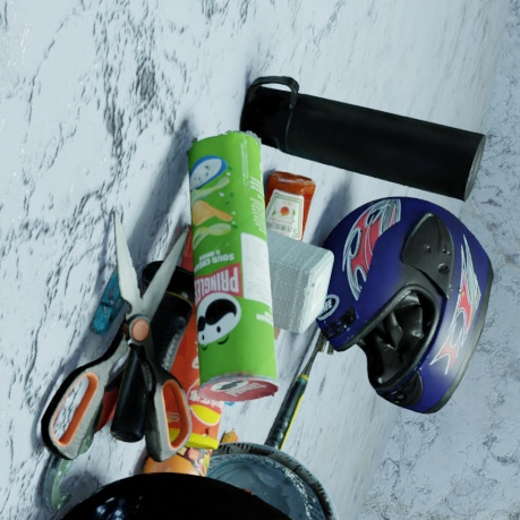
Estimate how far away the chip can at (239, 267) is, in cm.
92.0
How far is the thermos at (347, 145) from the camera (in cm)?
105.0
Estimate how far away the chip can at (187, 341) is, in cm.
100.3
